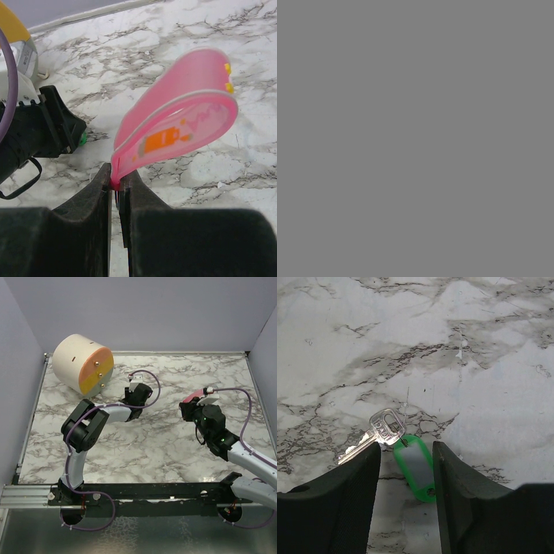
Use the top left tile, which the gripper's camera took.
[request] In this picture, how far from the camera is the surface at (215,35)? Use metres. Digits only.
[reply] 0.401
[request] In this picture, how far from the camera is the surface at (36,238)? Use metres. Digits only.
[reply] 0.031
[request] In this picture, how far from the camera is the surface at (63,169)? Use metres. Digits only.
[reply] 0.388
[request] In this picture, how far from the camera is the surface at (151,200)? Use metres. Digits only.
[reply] 0.086
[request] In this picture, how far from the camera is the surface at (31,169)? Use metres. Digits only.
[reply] 0.412
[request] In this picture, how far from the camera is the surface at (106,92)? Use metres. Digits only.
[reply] 0.430
